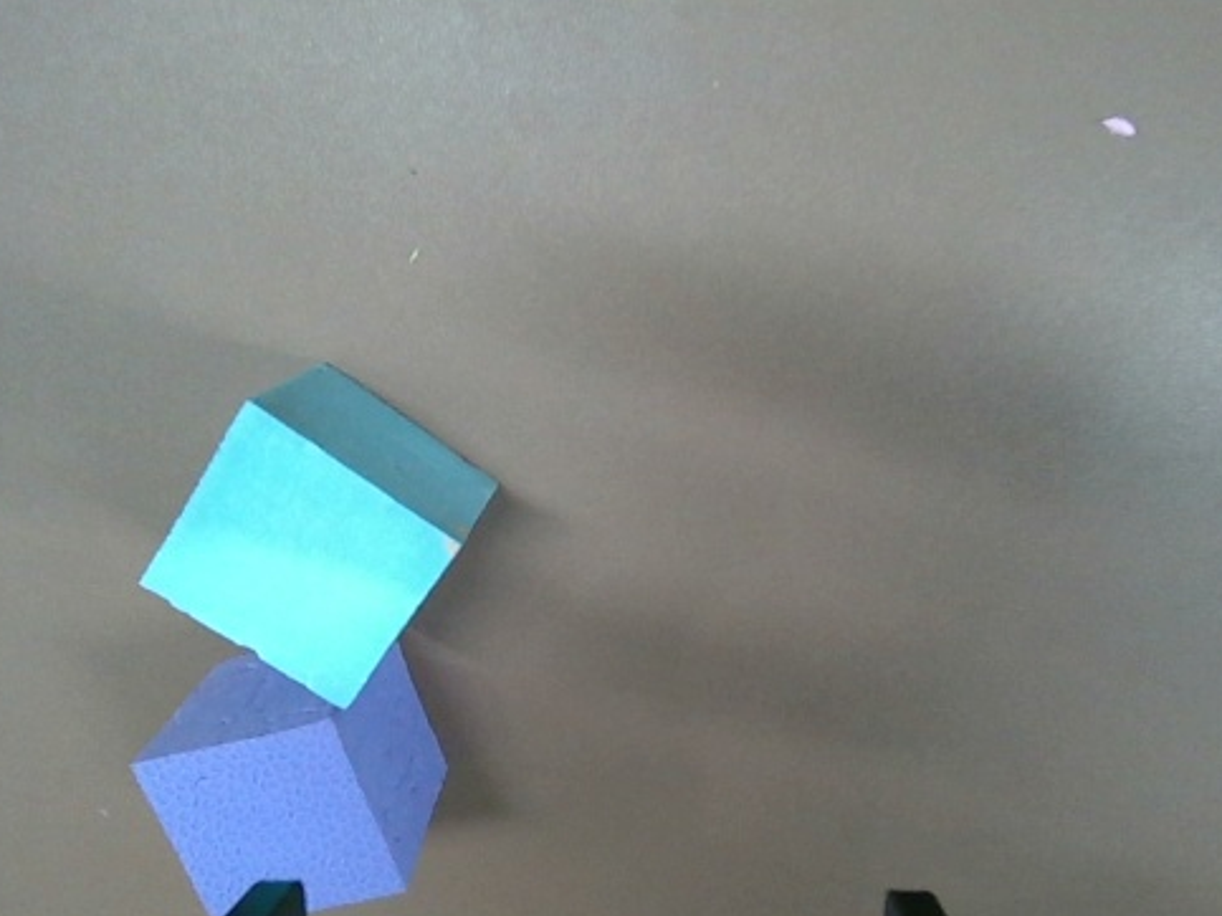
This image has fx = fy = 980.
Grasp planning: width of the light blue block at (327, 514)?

2.4 inches

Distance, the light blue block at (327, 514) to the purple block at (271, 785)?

3.2 inches

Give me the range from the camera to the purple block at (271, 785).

10.5 inches

